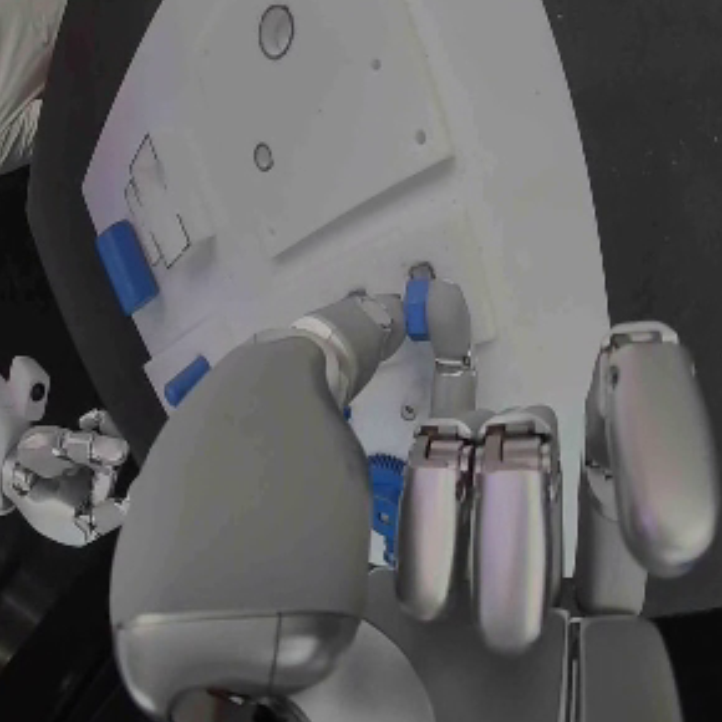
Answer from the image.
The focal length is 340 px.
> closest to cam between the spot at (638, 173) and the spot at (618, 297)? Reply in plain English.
The spot at (638, 173) is the nearer one.
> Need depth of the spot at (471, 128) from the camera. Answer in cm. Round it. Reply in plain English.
Roughly 12 cm from the viewpoint.
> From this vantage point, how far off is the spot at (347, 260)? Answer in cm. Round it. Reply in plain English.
That's 16 cm.
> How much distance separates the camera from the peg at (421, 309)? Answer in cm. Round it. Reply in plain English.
I'd say 13 cm.
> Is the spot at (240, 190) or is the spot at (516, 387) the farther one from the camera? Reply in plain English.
The spot at (240, 190) is the more distant one.
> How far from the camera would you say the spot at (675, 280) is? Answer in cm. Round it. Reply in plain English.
Approximately 10 cm.
